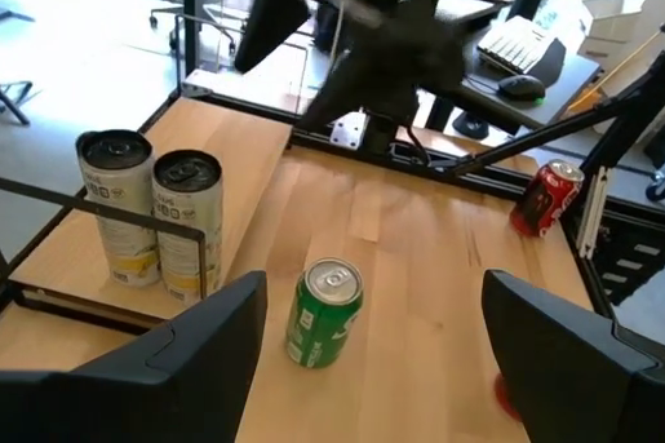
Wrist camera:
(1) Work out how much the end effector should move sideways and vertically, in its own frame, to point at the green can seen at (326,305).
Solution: left 0.6 in, then down 5.7 in
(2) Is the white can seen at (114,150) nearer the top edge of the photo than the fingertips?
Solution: yes
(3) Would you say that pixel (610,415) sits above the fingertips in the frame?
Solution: no
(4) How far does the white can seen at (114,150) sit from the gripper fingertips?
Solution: 11.9 in
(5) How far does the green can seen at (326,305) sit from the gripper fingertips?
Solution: 10.5 in
